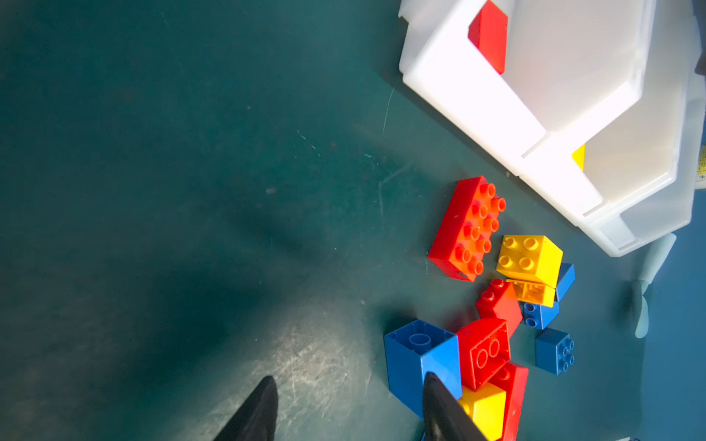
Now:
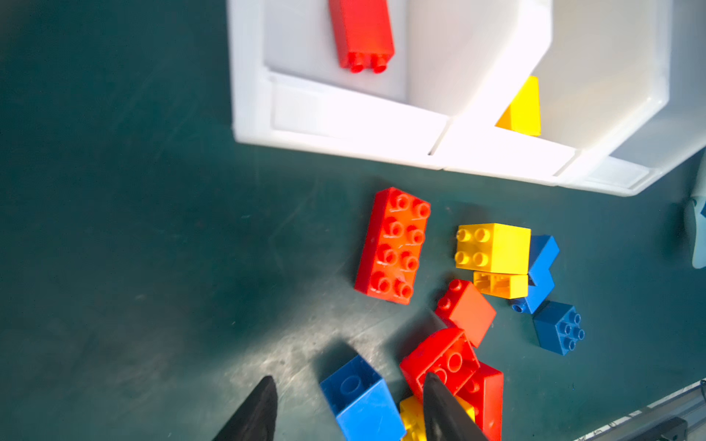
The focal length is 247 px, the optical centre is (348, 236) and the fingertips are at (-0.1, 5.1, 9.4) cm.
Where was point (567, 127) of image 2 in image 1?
[600, 180]
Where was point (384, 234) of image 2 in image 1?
[471, 213]
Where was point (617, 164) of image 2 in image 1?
[620, 224]
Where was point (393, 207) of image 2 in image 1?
[481, 192]
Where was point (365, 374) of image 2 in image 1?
[432, 333]
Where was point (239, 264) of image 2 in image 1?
[352, 195]
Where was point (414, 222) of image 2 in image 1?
[491, 213]
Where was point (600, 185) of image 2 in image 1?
[604, 237]
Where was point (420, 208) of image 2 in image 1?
[499, 202]
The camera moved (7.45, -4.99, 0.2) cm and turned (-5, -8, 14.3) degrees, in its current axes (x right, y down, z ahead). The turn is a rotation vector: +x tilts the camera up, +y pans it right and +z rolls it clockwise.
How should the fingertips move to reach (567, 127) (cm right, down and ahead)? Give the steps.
In image 1: (600, 180)
Lens distortion: small
Without the rotation = (600, 180) rotated by (5, 8, -14.3) degrees = (664, 65)
Parallax in x = 664 - 567 = 97 px
Pixels from centre = 664 - 348 = 316 px
Depth = (focal length · move right - pixels from centre · move ahead) / parallax = (247 · 7.45 - 316 · 0.2) / 97 = (1840.15 - 63.2) / 97 = 1776.95 / 97 = 18.3 cm
Right of the camera ≈ 16.3 cm
Down from the camera ≈ -7.6 cm
Offset = (right, down, depth) - fingertips = (16.3, -7.6, 18.3) - (-0.1, 5.1, 9.4) = (16.4, -12.7, 8.9) cm
Between the fingers? no
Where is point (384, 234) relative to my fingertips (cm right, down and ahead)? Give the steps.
In image 1: (471, 213)
Lens distortion: small
Without the rotation = (471, 213) rotated by (5, 8, -14.3) degrees = (506, 151)
Parallax in x = 506 - 384 = 122 px
Pixels from centre = 506 - 348 = 158 px
Depth = (focal length · move right - pixels from centre · move ahead) / parallax = (247 · 7.45 - 158 · 0.2) / 122 = (1840.15 - 31.6) / 122 = 1808.55 / 122 = 14.8 cm
Right of the camera = (x - centre x) · depth / focal length = (384 - 348) · 14.8 / 247 = 2.2 cm
Down from the camera = (y - centre y) · depth / focal length = (234 - 236) · 14.8 / 247 = -0.1 cm
Offset = (right, down, depth) - fingertips = (2.2, -0.1, 14.8) - (-0.1, 5.1, 9.4) = (2.3, -5.2, 5.4) cm
Between the fingers? no
